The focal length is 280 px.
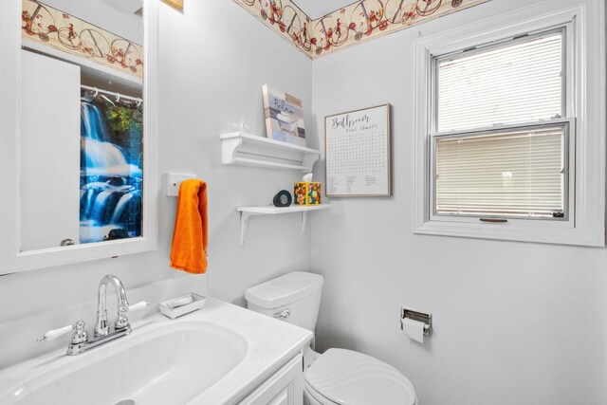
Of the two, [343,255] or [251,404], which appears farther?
[343,255]

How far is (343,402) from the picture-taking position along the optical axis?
1110 mm

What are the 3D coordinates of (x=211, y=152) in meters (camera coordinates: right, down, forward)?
(-0.41, -0.22, 1.21)

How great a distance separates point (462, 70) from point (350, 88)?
23.5 inches

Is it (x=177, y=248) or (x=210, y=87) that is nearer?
(x=177, y=248)

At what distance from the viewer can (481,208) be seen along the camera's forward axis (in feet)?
4.56

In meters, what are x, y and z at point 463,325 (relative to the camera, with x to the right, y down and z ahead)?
(0.79, 0.61, 1.38)

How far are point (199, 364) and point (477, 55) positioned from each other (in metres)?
1.83

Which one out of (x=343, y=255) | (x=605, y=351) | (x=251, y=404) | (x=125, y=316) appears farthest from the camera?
(x=343, y=255)

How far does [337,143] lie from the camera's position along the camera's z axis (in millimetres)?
1731

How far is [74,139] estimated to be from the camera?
2.68ft

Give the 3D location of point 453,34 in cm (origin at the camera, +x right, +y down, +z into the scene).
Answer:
(75, -84, 138)

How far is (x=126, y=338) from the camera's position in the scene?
2.79 ft

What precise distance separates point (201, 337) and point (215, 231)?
444mm

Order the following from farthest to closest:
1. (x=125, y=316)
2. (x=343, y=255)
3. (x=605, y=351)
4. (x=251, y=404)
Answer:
(x=343, y=255)
(x=605, y=351)
(x=125, y=316)
(x=251, y=404)

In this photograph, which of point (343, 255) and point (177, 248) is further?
point (343, 255)

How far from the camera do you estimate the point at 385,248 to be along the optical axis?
158cm

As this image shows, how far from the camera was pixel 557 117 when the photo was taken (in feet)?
4.03

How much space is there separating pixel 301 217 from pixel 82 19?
132 centimetres

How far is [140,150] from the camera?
3.18 feet

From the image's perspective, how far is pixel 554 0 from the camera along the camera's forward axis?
1.17m

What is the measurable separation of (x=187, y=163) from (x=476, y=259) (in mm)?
1399

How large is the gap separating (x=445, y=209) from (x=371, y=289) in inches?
24.4
